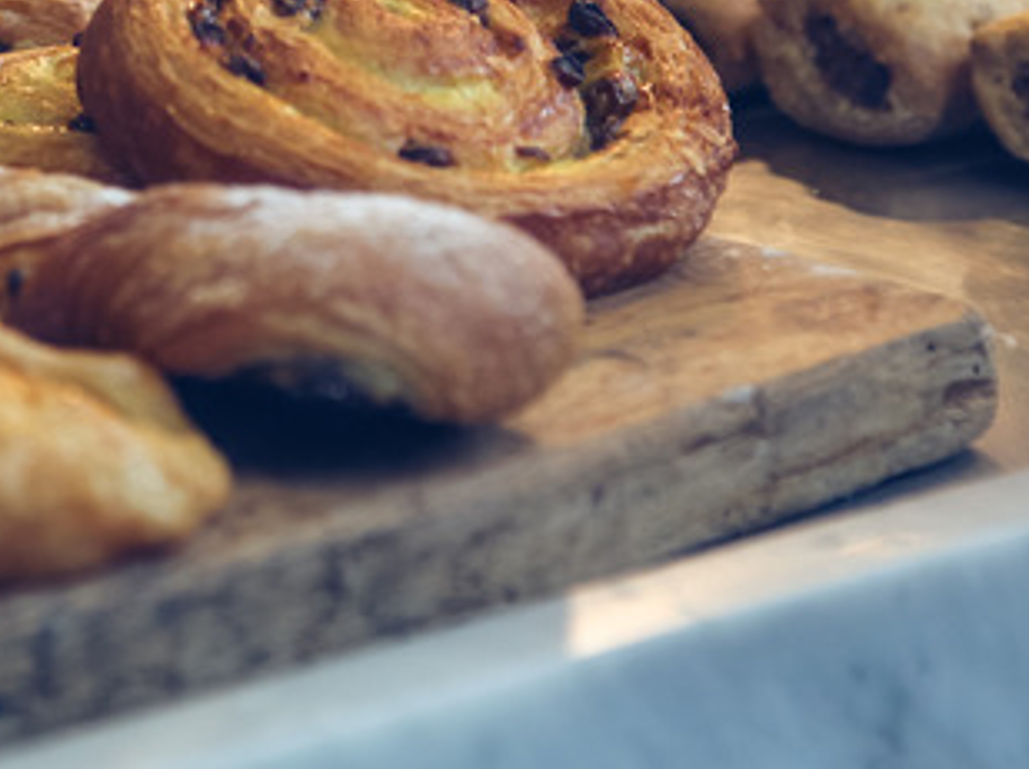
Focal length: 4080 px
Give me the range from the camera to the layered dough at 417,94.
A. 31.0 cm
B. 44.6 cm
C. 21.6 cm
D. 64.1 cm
D
